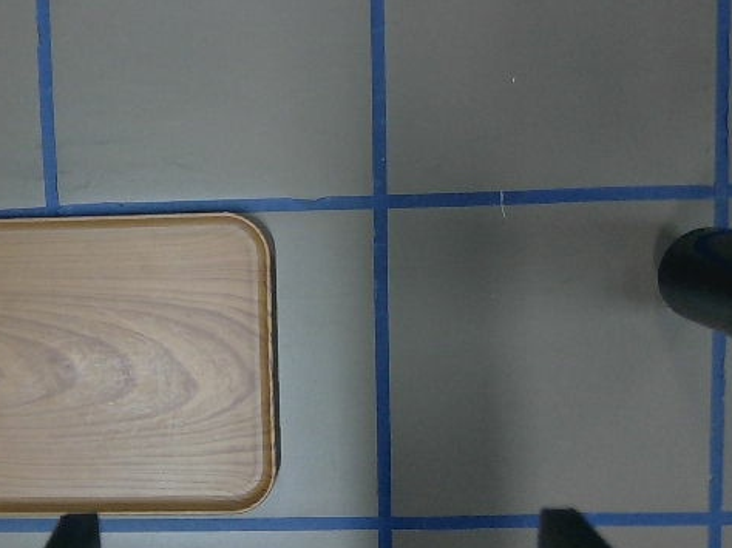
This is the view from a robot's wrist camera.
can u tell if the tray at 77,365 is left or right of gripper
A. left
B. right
A
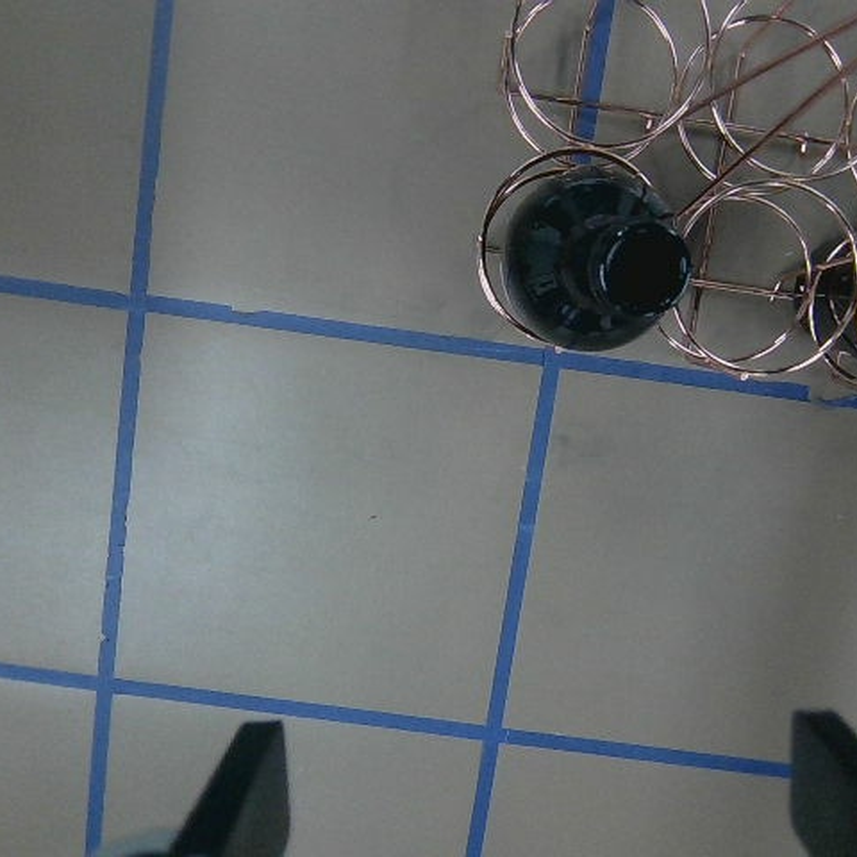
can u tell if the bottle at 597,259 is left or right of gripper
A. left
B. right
B
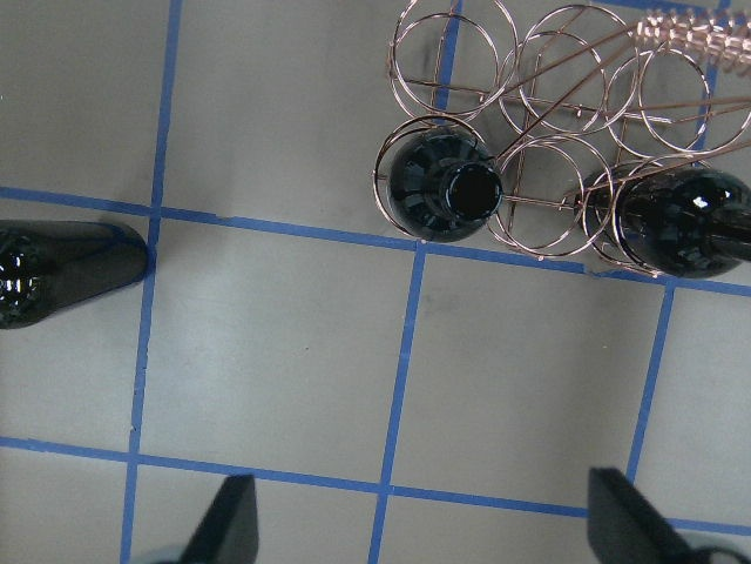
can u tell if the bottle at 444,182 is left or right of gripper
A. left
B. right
B
